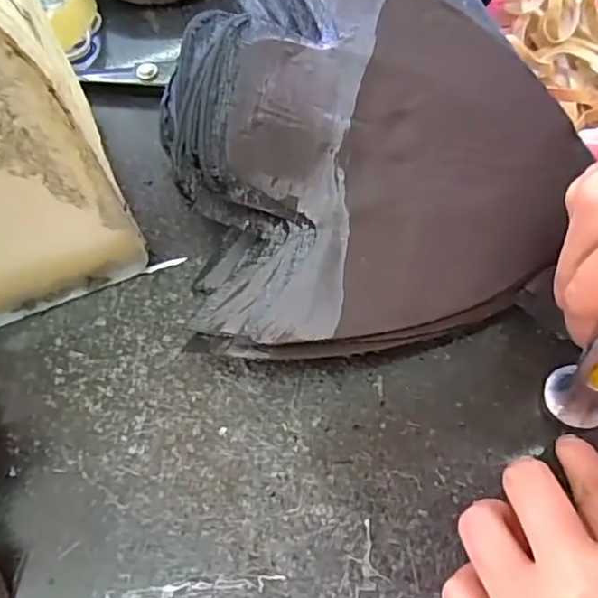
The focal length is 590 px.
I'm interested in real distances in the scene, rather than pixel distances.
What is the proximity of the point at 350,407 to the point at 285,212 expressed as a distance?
0.305 feet

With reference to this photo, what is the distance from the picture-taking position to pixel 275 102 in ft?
0.846

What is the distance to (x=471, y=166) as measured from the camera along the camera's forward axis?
274 mm

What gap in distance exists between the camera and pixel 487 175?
0.273 meters

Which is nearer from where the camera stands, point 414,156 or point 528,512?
point 528,512

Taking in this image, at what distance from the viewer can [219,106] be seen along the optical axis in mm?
248

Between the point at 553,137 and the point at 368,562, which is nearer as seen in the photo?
the point at 368,562

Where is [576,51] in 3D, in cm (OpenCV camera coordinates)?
(28.3, -25.3, 60.1)

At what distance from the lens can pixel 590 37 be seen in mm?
618

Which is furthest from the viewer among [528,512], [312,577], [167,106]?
[167,106]

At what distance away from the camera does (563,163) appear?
282 mm

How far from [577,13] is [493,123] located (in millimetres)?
419

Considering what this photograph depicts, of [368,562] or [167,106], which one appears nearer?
[368,562]

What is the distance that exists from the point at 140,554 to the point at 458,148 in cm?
22.8

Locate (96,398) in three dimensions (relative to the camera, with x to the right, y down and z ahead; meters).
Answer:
(-0.095, 0.046, 0.276)

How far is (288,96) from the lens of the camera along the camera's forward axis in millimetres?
262

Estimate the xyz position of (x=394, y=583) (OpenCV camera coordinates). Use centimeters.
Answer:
(3.8, 11.5, 24.1)

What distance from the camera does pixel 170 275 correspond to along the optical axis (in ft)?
0.984

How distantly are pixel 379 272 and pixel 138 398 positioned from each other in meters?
0.126

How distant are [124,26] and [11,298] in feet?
0.660

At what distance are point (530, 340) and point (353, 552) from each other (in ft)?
0.416

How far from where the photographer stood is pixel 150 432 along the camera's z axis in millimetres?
268

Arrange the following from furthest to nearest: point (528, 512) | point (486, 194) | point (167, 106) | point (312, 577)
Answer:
point (167, 106) > point (486, 194) > point (312, 577) > point (528, 512)
